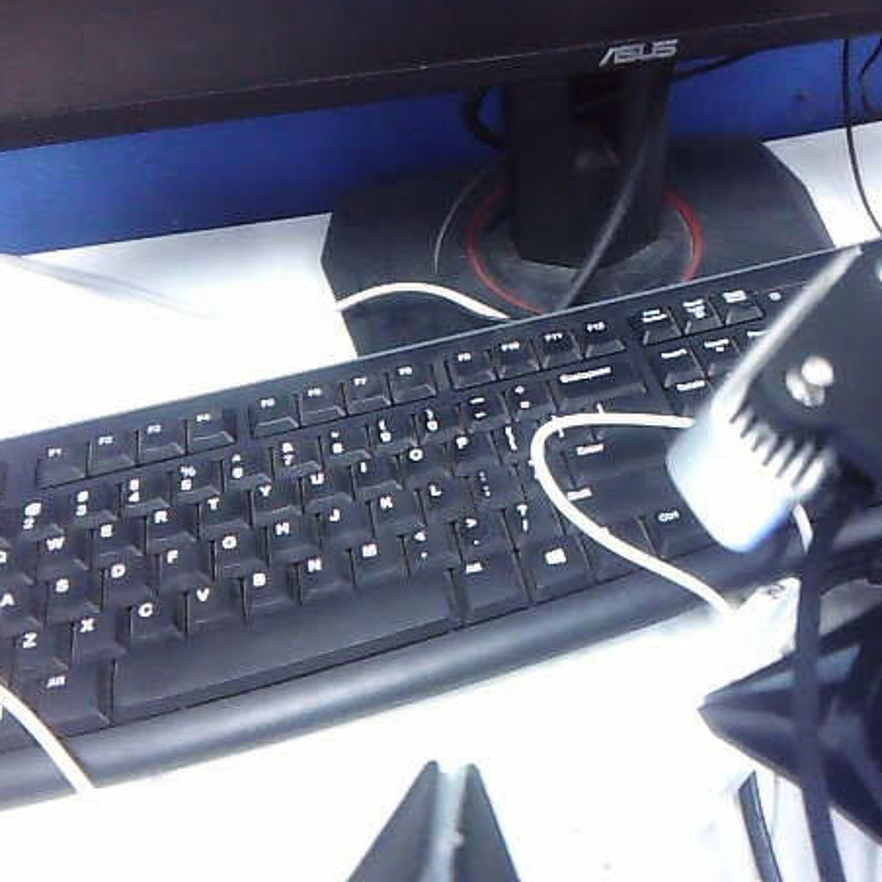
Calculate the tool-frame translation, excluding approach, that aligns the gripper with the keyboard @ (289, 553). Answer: left by 3.2 inches / down by 4.6 inches
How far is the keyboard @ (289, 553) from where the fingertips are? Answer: 9.2 inches
